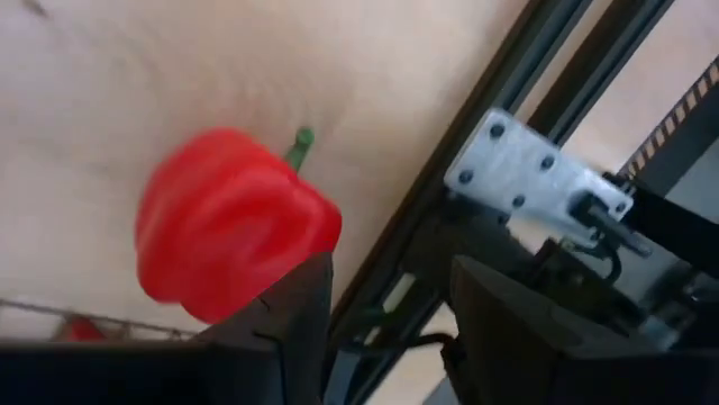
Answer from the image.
- How far is the fingertip position from the pepper at (230, 225) (mm)?
= 64
